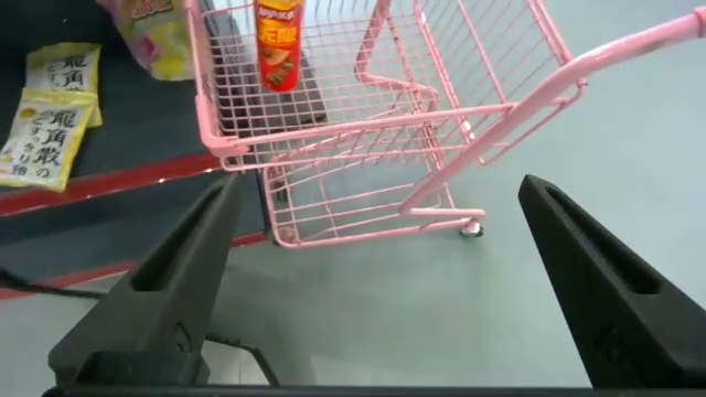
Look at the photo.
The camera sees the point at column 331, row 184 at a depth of 46.9 inches.
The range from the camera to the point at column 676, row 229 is 48.1 inches.
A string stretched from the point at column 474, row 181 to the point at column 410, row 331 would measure 21.0 inches.
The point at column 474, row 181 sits 48.1 inches from the camera.
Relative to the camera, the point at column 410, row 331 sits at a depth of 42.6 inches.
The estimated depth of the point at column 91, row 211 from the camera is 40.5 inches.
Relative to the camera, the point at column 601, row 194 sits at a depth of 48.8 inches.
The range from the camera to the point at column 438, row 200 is 45.9 inches.
